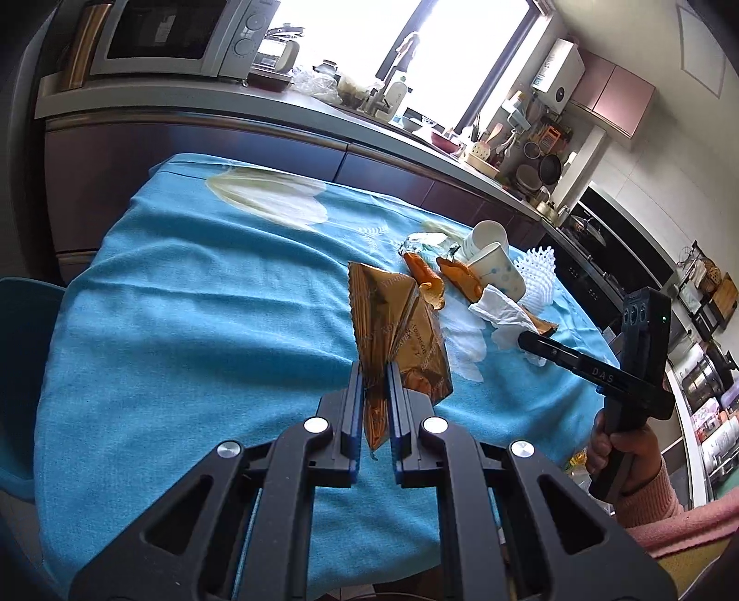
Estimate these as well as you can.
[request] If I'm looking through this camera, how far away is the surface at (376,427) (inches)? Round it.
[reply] 4 in.
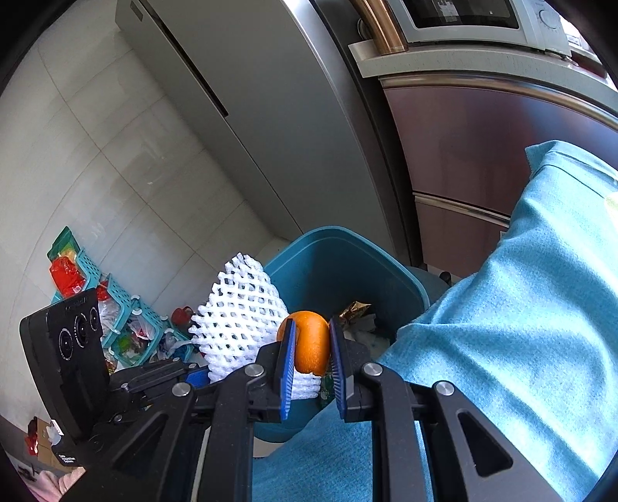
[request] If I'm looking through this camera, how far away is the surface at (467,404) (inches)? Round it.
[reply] 2 in.
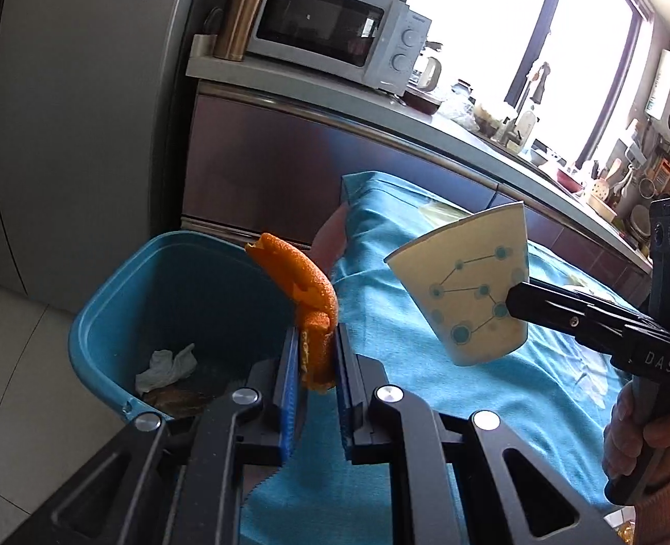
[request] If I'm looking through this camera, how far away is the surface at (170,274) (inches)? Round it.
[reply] 12 in.
